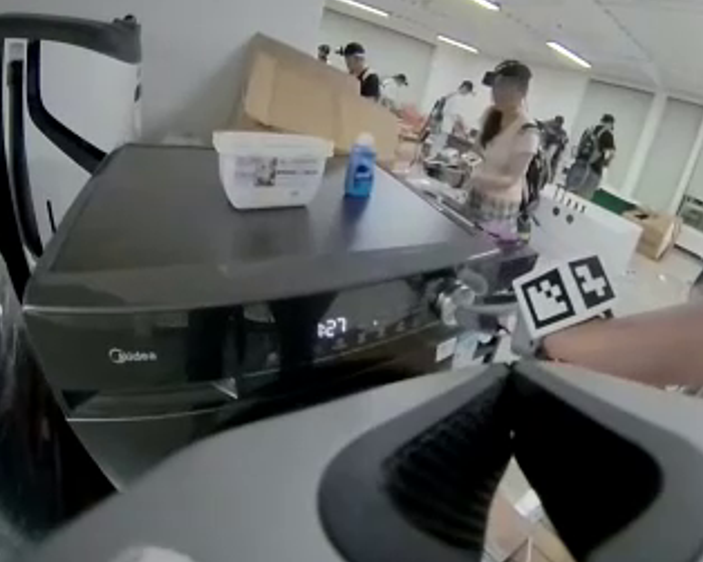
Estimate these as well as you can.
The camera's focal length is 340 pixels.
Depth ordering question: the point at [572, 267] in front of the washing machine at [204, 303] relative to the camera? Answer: Yes
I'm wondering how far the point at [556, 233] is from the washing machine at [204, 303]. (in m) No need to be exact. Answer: Roughly 3.63 m.
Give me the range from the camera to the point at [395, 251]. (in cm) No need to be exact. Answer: Close to 46 cm.
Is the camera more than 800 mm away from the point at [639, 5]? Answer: Yes
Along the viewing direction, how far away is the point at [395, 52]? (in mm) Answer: 4671 mm.
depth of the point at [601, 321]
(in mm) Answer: Estimated at 276 mm.
